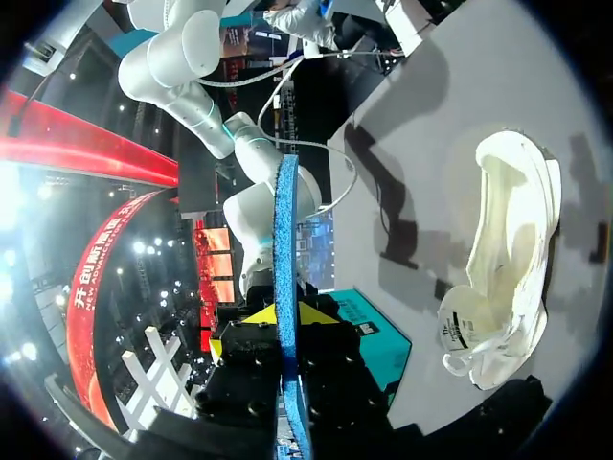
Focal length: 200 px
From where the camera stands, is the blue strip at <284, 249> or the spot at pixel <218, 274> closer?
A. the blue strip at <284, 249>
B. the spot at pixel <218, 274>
A.
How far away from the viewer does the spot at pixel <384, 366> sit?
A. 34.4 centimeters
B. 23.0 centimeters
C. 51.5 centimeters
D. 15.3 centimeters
A.
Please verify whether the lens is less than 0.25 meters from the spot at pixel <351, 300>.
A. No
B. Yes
A.
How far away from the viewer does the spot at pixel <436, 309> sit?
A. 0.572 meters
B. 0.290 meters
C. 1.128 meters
B.
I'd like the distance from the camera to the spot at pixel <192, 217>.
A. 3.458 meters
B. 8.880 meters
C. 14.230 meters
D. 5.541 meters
D.
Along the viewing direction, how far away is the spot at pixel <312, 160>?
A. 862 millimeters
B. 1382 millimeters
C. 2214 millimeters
C.
